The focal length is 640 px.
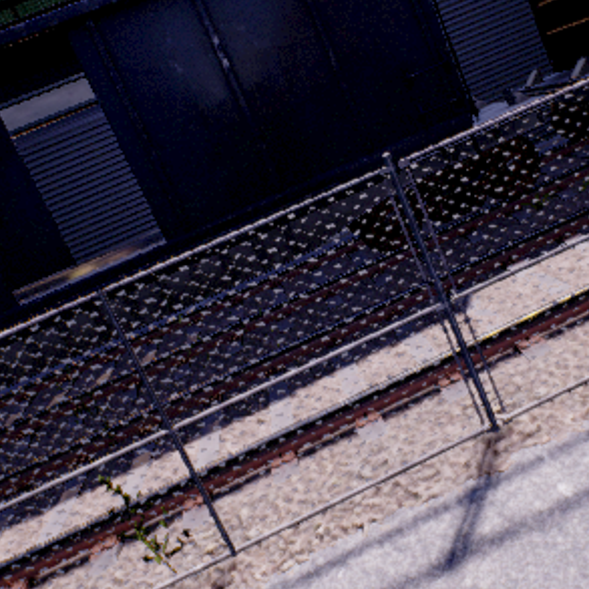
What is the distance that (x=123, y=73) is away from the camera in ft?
26.9

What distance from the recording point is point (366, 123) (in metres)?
8.53

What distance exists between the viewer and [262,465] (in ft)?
18.2

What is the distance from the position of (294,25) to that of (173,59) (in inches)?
63.8

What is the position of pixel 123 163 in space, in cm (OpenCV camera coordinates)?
(-349, -280, 1364)

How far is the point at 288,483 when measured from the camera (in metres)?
5.22

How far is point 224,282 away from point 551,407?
17.6 feet

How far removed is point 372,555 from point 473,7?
12613 mm

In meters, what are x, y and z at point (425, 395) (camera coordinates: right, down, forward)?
(1.14, 0.83, 5.54)

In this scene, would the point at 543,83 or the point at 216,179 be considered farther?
the point at 543,83

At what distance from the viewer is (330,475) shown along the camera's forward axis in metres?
5.09

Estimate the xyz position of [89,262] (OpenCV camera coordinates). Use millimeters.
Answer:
(-3384, -624, 11284)

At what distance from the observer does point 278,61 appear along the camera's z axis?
827cm

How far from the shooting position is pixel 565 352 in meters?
5.08

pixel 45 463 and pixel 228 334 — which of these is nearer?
pixel 45 463

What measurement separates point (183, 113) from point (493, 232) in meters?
4.60

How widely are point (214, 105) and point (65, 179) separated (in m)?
6.41

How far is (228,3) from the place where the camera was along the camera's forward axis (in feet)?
26.4

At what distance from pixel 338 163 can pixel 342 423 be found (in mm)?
4217

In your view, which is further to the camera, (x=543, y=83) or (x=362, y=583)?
(x=543, y=83)

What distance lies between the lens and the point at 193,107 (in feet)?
27.4

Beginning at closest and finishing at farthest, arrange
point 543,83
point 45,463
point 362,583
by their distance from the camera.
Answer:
point 362,583 < point 45,463 < point 543,83

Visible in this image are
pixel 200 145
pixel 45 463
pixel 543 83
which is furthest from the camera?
pixel 543 83
